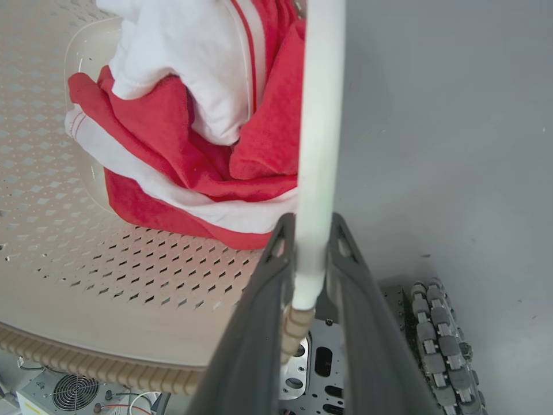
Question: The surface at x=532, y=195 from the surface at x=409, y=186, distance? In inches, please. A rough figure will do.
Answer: about 6 in

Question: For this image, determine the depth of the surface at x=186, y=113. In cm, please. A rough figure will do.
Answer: about 20 cm

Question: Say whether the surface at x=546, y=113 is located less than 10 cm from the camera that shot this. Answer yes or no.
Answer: no

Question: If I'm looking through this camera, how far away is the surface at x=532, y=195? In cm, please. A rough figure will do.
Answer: about 34 cm

